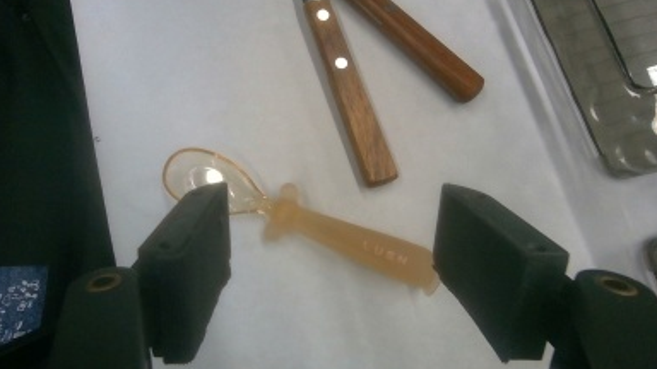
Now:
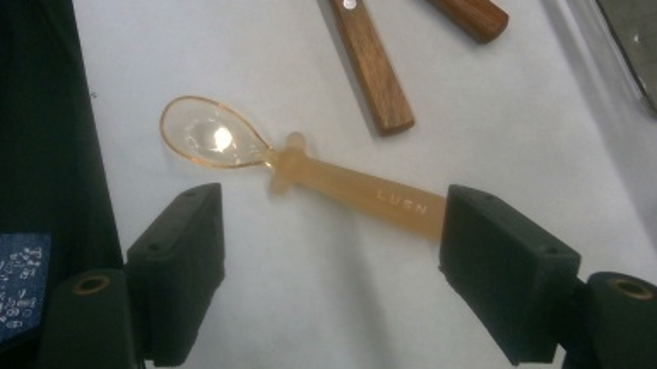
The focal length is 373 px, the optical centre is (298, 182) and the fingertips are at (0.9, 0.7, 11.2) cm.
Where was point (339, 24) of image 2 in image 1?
[331, 82]
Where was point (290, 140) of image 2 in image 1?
[283, 190]
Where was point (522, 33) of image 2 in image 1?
[496, 93]
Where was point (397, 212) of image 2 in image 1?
[380, 261]
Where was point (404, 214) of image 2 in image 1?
[387, 263]
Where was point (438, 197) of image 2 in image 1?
[418, 246]
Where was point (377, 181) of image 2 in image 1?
[362, 231]
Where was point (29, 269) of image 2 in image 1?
[26, 301]
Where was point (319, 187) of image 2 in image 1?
[309, 235]
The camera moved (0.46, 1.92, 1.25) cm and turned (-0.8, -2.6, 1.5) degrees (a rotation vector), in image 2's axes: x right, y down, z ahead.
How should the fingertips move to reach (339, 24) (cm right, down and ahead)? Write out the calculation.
Match in image 1: (331, 82)
Lens distortion: small
Corrected for the turn = (331, 82) rotated by (0.8, 2.6, -1.5) degrees = (346, 75)
Disparity in y = 75 - 24 = 51 px
Pixels from centre = 75 - 182 = -107 px
Depth = (focal length * move down - pixels from centre * move ahead) / disparity = (373 * 1.92 - (-107) * 1.25) / 51 = (716.16 - (-133.75)) / 51 = 849.91 / 51 = 16.7 cm
Right of the camera = (x - centre x) * depth / focal length = (339 - 298) * 16.7 / 373 = 1.8 cm
Down from the camera = (y - centre y) * depth / focal length = (24 - 182) * 16.7 / 373 = -7.1 cm
From the fingertips = (right, down, depth) - fingertips = (1.8, -7.1, 16.7) - (0.9, 0.7, 11.2) = (0.9, -7.8, 5.5) cm
Would the fingertips close on that exact spot? no
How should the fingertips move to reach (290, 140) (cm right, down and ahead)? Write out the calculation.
Match in image 1: (283, 190)
Lens distortion: small
Corrected for the turn = (283, 190) rotated by (0.8, 2.6, -1.5) degrees = (300, 185)
Disparity in y = 185 - 140 = 45 px
Pixels from centre = 185 - 182 = 3 px
Depth = (focal length * move down - pixels from centre * move ahead) / disparity = (373 * 1.92 - 3 * 1.25) / 45 = (716.16 - 3.75) / 45 = 712.41 / 45 = 15.8 cm
Right of the camera = (x - centre x) * depth / focal length = (290 - 298) * 15.8 / 373 = -0.3 cm
Down from the camera = (y - centre y) * depth / focal length = (140 - 182) * 15.8 / 373 = -1.8 cm
From the fingertips = (right, down, depth) - fingertips = (-0.3, -1.8, 15.8) - (0.9, 0.7, 11.2) = (-1.2, -2.5, 4.6) cm
Would the fingertips close on that exact spot? no
